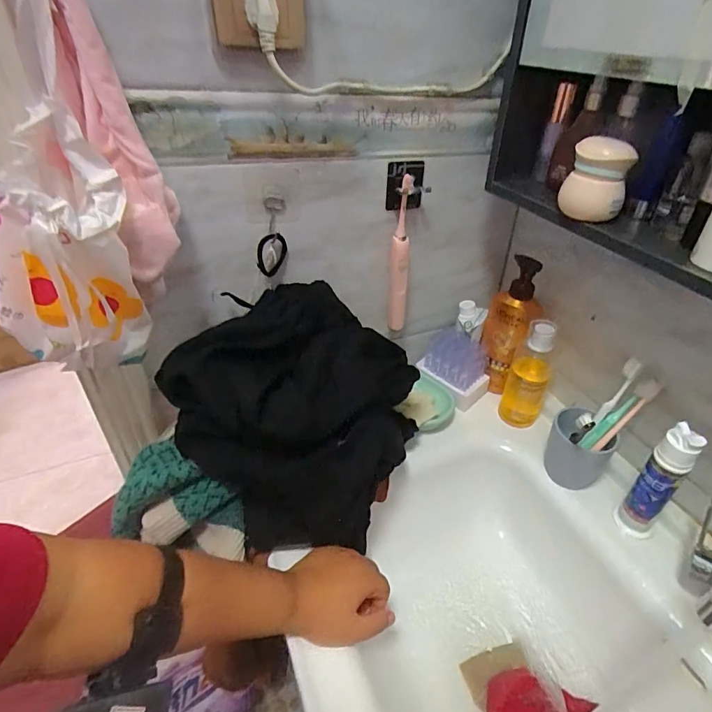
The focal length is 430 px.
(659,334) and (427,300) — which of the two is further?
(427,300)

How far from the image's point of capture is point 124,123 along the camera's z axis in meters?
0.413

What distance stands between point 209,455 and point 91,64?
0.385m

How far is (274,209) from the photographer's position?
0.553m

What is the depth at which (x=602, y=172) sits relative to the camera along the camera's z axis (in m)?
0.414

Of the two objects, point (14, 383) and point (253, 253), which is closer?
point (253, 253)

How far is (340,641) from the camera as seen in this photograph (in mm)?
448

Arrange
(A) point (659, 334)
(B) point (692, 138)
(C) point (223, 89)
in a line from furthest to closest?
1. (A) point (659, 334)
2. (C) point (223, 89)
3. (B) point (692, 138)

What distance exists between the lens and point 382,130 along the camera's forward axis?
551mm

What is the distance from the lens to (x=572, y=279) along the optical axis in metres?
0.604

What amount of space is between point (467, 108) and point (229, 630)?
0.644 meters

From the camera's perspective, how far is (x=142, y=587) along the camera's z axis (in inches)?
13.33

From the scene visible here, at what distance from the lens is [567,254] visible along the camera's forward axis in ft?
1.937

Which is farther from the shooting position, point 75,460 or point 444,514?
point 75,460

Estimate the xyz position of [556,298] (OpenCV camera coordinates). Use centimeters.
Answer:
(31.0, -8.9, 63.5)

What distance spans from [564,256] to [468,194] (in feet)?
0.555

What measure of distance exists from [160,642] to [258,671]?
330 mm

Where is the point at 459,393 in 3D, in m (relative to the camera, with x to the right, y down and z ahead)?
(0.172, 0.060, 0.698)

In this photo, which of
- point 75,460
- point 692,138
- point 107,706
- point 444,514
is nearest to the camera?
point 107,706

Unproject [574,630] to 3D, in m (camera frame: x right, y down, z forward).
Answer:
(0.285, 0.353, 0.552)

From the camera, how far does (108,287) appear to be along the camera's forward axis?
17.11 inches

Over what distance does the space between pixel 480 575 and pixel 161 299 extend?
57.4 centimetres

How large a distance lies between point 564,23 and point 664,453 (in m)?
0.481
